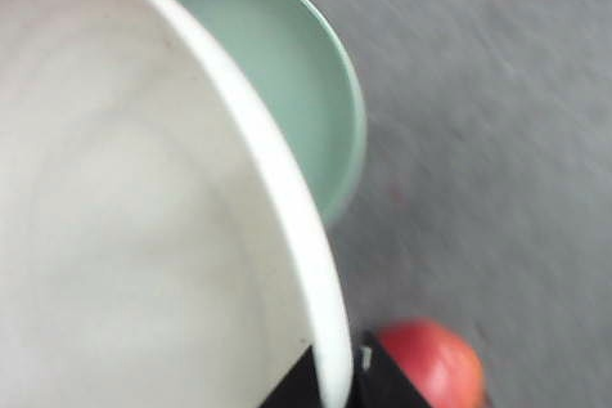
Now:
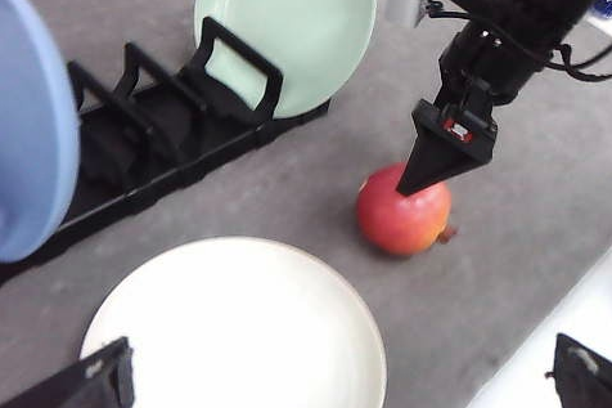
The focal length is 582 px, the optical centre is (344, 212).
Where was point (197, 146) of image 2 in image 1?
hidden
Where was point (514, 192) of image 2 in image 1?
[556, 280]
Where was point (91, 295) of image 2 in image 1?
out of view
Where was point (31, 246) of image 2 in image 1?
out of view
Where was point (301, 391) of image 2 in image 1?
out of view
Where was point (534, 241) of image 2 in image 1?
[585, 356]
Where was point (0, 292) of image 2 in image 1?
out of view
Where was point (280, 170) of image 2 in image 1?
hidden
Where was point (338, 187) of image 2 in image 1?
hidden
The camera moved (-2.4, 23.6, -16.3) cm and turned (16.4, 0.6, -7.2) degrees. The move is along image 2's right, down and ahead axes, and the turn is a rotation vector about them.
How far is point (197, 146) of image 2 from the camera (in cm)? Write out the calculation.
Same point in image 1: hidden, so can't triangulate
Depth ≈ 51.8 cm
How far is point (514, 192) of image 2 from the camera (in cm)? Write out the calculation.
Same point in image 1: (556, 280)
Lens distortion: small
Corrected for the turn = (556, 280) rotated by (-16.4, -0.6, 7.2) degrees = (545, 488)
Disparity in y = 488 - 192 = 296 px
Pixels from centre = 488 - 212 = 276 px
Depth = (focal length × move down - pixels from centre × move ahead) / disparity = (582 × 23.6 - 276 × (-16.3)) / 296 = (13735.2 - (-4498.8)) / 296 = 18234 / 296 = 61.6 cm
